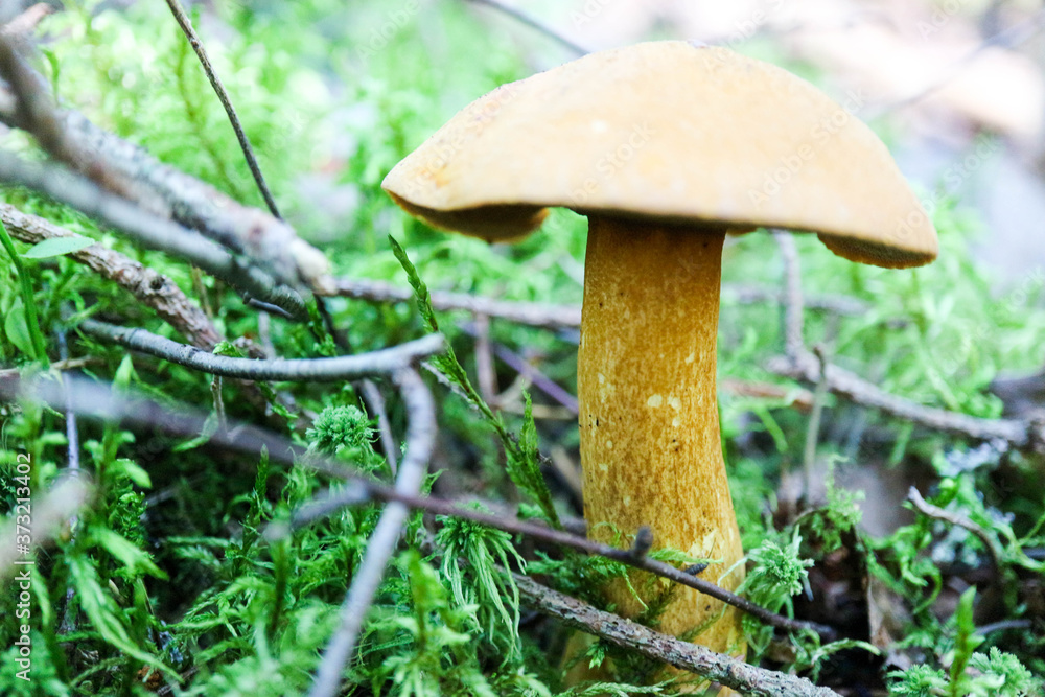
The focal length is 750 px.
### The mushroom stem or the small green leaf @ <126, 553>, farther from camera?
The mushroom stem.

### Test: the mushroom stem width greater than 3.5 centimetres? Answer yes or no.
No.

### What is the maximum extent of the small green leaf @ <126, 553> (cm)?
1.1 centimetres.

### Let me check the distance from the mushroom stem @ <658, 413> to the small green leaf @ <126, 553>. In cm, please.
8.0 centimetres.

